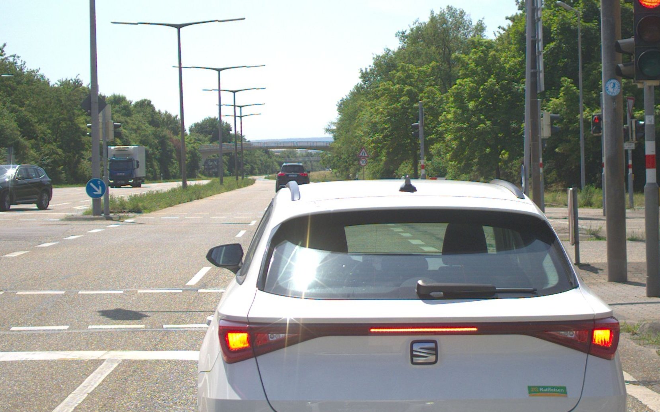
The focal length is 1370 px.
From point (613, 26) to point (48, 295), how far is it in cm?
4793

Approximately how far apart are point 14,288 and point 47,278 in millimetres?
1650

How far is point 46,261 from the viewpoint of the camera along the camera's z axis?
71.3 feet

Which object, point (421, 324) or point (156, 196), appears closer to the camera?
point (421, 324)

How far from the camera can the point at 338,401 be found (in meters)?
4.78

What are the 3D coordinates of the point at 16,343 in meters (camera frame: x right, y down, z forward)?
(-2.70, 1.18, 11.80)

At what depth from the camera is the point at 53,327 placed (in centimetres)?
1289

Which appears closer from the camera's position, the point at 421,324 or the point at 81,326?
the point at 421,324

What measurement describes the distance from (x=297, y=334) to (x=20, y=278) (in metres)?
14.4

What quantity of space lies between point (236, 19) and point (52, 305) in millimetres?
56025

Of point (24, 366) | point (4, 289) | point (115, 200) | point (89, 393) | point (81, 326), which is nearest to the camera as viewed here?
point (89, 393)

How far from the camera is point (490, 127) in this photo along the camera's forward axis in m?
63.2

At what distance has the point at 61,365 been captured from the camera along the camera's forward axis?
34.1 feet

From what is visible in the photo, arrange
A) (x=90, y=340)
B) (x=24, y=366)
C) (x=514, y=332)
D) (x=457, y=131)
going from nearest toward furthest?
(x=514, y=332)
(x=24, y=366)
(x=90, y=340)
(x=457, y=131)

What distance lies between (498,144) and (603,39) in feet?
26.1

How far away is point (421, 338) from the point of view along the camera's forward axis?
4.77m

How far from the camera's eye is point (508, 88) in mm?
63564

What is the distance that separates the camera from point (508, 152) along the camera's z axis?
64.2 meters

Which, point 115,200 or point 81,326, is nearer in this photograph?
point 81,326

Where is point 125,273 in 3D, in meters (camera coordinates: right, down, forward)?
(-2.87, 0.94, 19.17)

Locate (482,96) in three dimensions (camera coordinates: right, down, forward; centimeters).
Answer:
(722, -515, 6481)

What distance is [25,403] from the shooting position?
879 cm

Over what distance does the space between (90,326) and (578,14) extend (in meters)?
50.3
